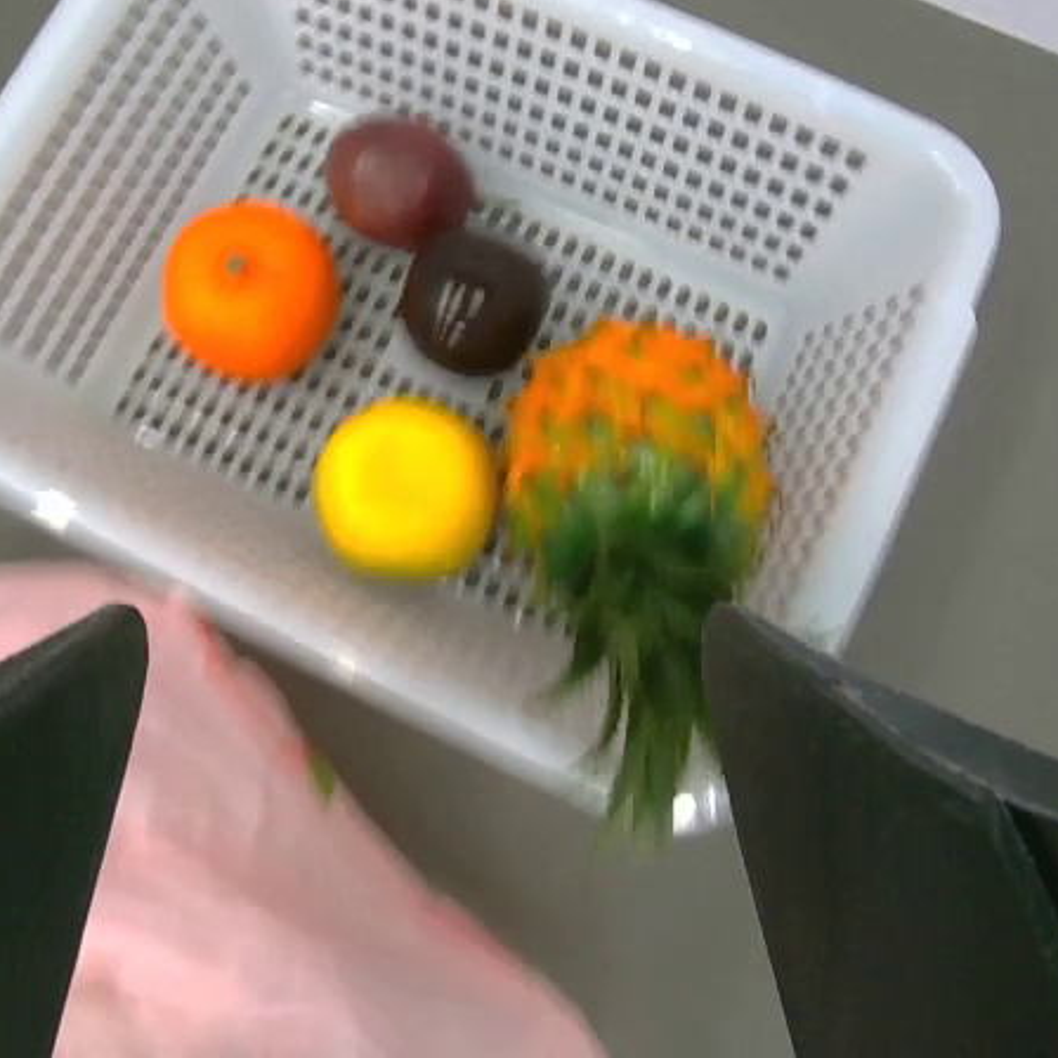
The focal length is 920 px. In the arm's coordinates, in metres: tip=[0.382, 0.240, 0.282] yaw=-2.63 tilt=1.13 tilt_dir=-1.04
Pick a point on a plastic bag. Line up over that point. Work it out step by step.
Plastic bag: at (260, 926)
Where the gripper would land: (443, 678)
Gap right in the image ≈ -0.050 m
Gap up in the image ≈ -0.071 m
Image right, in the arm's axes = (cos(yaw), sin(yaw)) = (cos(-2.63), sin(-2.63)) = (-0.872, -0.490)
Image up, in the arm's axes = (-sin(yaw), cos(yaw)) = (0.490, -0.872)
Move = gap right × image right + gap up × image up = -0.050 × (-0.872, -0.490) + (-0.071) × (0.490, -0.872) = (0.009, 0.086) m
Target = tip + move = (0.382, 0.240) + (0.009, 0.086) = (0.391, 0.326) m
Length of the move = √(0.009² + 0.086²) = 0.086 m
Lined up to begin with (within 0.02 m)? 0.086 ≥ 0.02, so no
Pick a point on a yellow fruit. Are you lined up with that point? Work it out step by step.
Yellow fruit: at (407, 473)
Where the gripper would land: (443, 678)
Gap right in the image ≈ -0.014 m
Gap up in the image ≈ 0.079 m
Image right, in the arm's axes = (cos(yaw), sin(yaw)) = (cos(-2.63), sin(-2.63)) = (-0.872, -0.490)
Image up, in the arm's axes = (-sin(yaw), cos(yaw)) = (0.490, -0.872)
Move = gap right × image right + gap up × image up = -0.014 × (-0.872, -0.490) + 0.079 × (0.490, -0.872) = (0.051, -0.062) m
Target = tip + move = (0.382, 0.240) + (0.051, -0.062) = (0.433, 0.178) m
Length of the move = √(0.051² + (-0.062)²) = 0.080 m
Lined up (within 0.02 m)? 0.080 ≥ 0.02, so no
